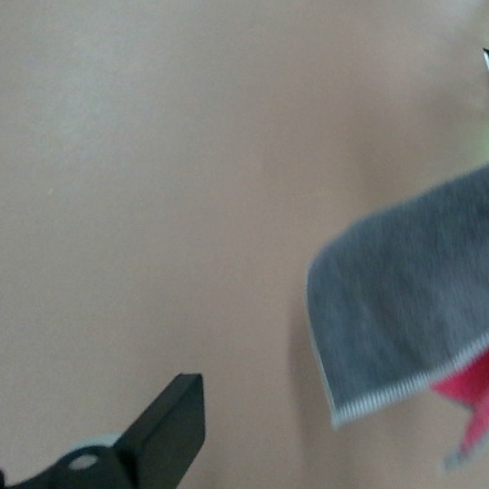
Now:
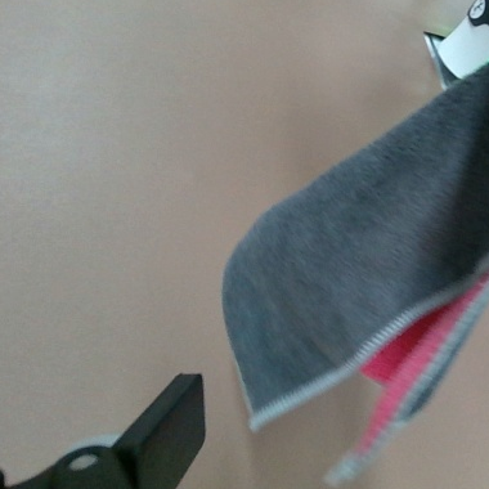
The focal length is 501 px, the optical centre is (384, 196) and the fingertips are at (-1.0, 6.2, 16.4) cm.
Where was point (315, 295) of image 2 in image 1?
[419, 299]
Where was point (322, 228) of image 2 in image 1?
[436, 237]
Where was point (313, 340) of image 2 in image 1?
[407, 342]
